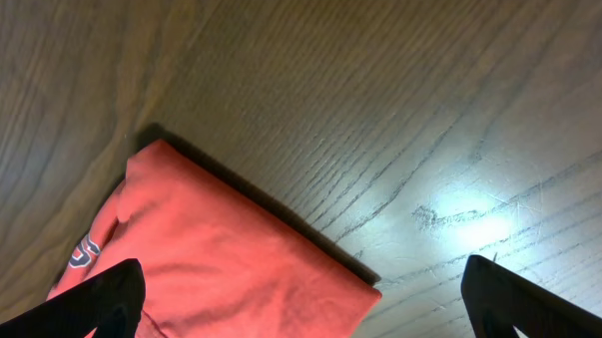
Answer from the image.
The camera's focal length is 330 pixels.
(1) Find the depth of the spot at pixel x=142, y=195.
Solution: 23.0 centimetres
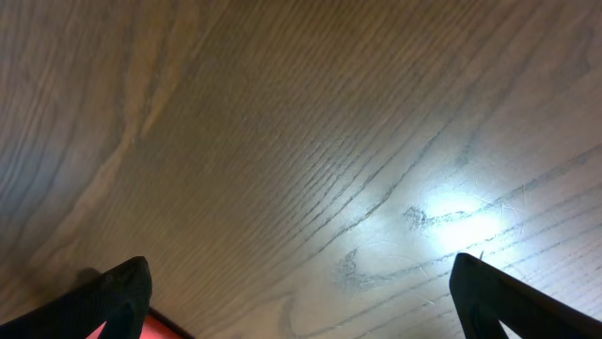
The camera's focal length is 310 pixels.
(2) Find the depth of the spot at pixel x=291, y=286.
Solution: 26.4 centimetres
